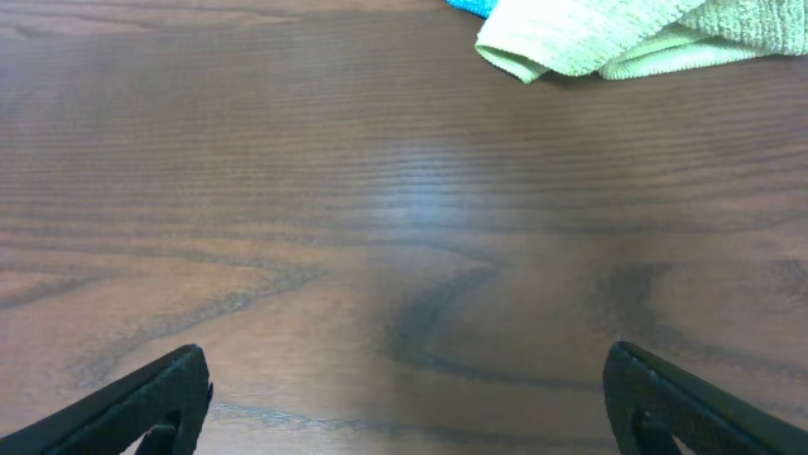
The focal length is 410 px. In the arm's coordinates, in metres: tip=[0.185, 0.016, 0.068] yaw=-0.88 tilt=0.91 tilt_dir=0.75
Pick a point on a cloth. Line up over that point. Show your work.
Cloth: at (624, 38)
Spot straight below the gripper: (415, 403)
Offset right in the picture ≈ 0.111 m
Offset up in the picture ≈ 0.172 m
Picture right, in the arm's axes = (cos(yaw), sin(yaw)) = (cos(-0.88), sin(-0.88)) = (0.637, -0.771)
Picture up, in the arm's axes = (-sin(yaw), cos(yaw)) = (0.771, 0.637)
Move = offset right × picture right + offset up × picture up = 0.111 × (0.637, -0.771) + 0.172 × (0.771, 0.637) = (0.203, 0.024) m
Goal = tip + move = (0.185, 0.016) + (0.203, 0.024) = (0.388, 0.040) m
Length of the move = √(0.203² + 0.024²) = 0.204 m
Lined up already (within 0.02 m)? 0.204 ≥ 0.02, so no
